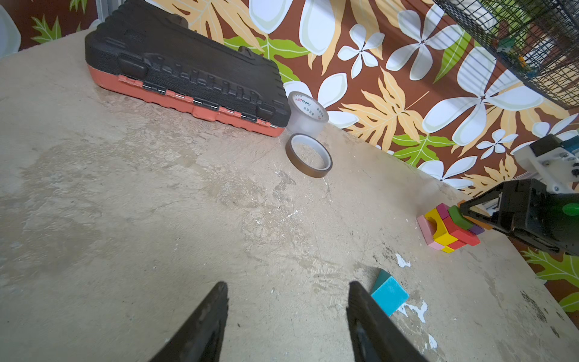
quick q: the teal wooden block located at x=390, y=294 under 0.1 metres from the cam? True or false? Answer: False
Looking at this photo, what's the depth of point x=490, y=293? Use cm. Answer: About 38.5 centimetres
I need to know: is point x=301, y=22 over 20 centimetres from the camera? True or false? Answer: True
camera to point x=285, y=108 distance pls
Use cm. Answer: About 33.4 centimetres
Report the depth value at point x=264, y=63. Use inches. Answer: About 16.1 inches
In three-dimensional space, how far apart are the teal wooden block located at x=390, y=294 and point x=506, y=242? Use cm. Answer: About 61.8 centimetres
